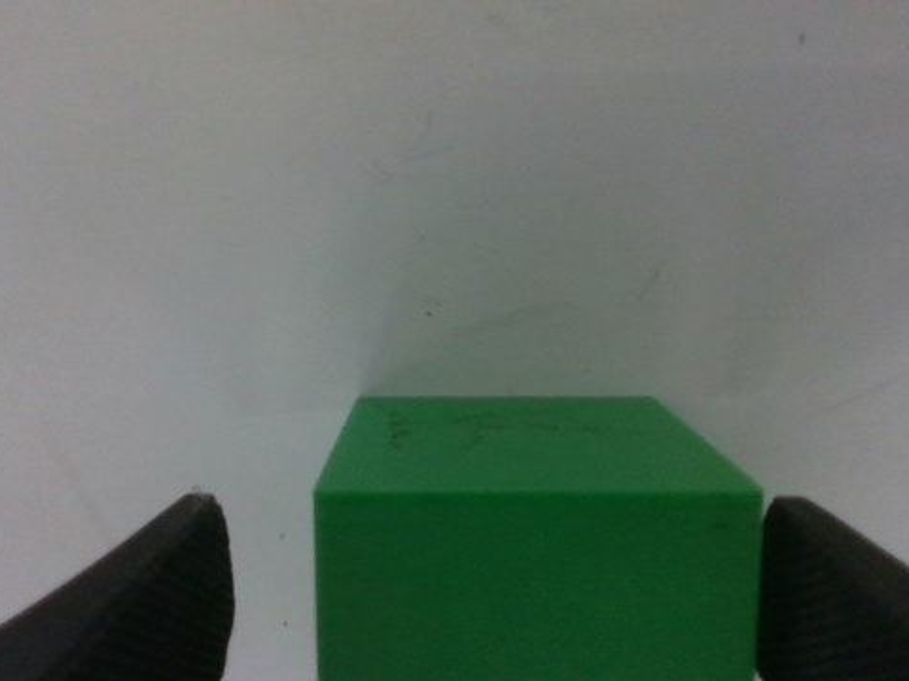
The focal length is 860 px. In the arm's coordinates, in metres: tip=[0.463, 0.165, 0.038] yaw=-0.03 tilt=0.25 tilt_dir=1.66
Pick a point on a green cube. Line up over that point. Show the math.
Green cube: at (538, 521)
Going straight down, the gripper lands at: (491, 566)
Gap right in the image ≈ 0.005 m
Gap up in the image ≈ 0.012 m
Image right, in the arm's axes = (cos(yaw), sin(yaw)) = (cos(-0.03), sin(-0.03)) = (1.000, -0.030)
Image up, in the arm's axes = (-sin(yaw), cos(yaw)) = (0.030, 1.000)
Move = gap right × image right + gap up × image up = 0.005 × (1.000, -0.030) + 0.012 × (0.030, 1.000) = (0.005, 0.012) m
New position = tip + move = (0.463, 0.165) + (0.005, 0.012) = (0.468, 0.177) m
Distance to move = √(0.005² + 0.012²) = 0.013 m
Lined up already (within 0.02 m)? 0.013 < 0.02, so yes
